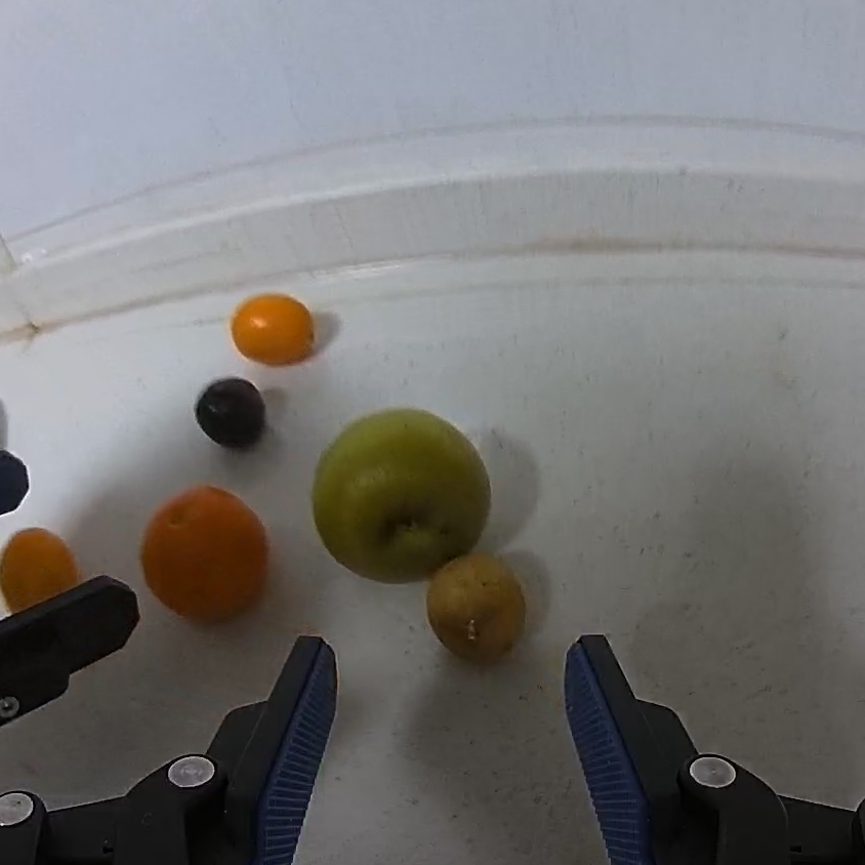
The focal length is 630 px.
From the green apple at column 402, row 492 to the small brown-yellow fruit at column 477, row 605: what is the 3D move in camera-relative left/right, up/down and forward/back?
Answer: 0.018 m to the right / 0.027 m down / 0.003 m back.
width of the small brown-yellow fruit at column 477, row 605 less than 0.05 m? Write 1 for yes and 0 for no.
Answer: 1
